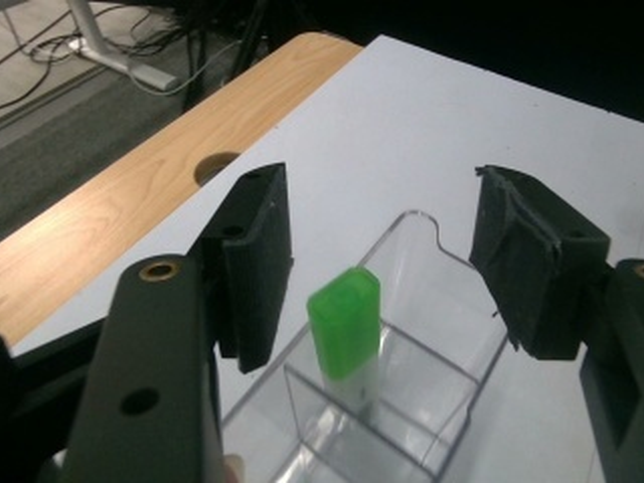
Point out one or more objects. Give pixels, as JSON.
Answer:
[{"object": "clear box", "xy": [429, 331]}, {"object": "green block", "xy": [345, 320]}]

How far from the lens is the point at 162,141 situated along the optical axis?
0.41 meters

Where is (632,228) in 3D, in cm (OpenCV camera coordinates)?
(23.2, -1.0, 30.7)

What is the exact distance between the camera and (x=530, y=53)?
0.90 m

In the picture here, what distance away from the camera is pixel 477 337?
256 millimetres

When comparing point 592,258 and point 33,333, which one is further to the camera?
point 33,333

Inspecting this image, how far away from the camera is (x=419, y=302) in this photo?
0.27m

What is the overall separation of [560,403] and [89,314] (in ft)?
0.91

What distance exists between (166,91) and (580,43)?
1.22 metres

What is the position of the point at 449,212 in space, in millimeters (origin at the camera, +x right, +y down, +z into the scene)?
(96, -22, 320)

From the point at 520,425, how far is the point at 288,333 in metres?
0.14

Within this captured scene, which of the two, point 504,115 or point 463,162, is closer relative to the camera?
point 463,162

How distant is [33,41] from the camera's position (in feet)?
5.52

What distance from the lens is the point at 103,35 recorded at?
1.69 meters

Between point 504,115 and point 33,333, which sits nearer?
point 33,333

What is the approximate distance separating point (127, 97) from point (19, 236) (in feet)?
4.28

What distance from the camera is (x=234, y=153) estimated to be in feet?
1.30

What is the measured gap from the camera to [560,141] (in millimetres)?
368
